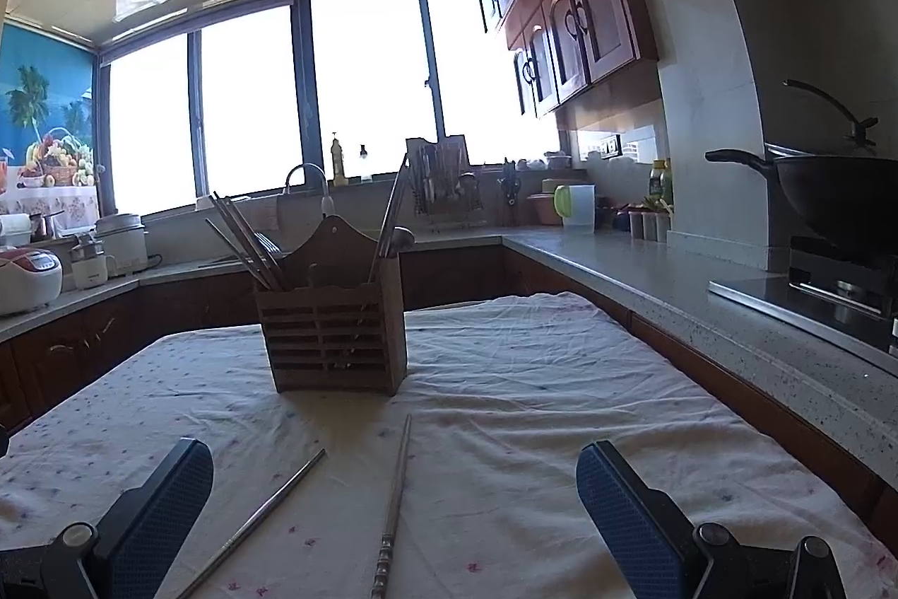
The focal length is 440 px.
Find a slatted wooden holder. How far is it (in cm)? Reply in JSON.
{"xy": [334, 332], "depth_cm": 44.2}
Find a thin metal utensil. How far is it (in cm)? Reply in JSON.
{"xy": [263, 511], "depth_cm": 26.3}
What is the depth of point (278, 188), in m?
2.161
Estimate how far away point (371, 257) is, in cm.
47.1
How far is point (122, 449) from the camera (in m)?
0.351
